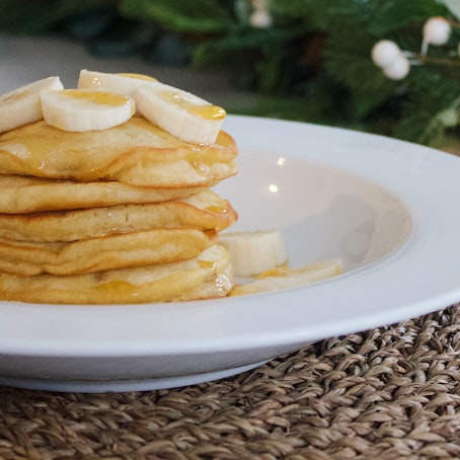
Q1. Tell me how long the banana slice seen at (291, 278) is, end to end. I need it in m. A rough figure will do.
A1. 0.05 meters

